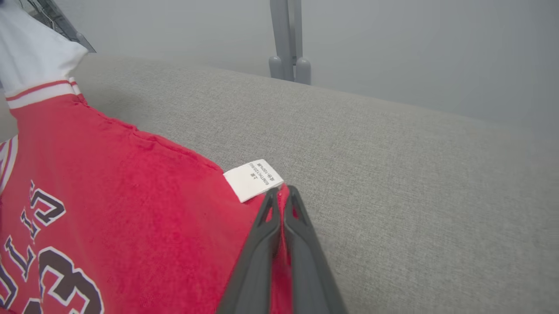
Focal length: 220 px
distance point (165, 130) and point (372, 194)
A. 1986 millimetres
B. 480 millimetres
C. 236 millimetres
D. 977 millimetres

C.

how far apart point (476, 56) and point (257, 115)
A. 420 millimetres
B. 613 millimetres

A.

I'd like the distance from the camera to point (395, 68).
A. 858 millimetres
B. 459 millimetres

B.

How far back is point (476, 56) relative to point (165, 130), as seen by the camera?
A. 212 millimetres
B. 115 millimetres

B.

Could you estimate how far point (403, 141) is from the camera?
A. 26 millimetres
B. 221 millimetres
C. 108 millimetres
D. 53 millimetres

B.

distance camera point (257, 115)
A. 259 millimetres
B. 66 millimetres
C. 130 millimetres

A.

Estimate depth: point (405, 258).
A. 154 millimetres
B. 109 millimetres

A.

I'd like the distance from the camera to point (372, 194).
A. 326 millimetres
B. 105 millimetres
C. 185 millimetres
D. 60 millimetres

C.

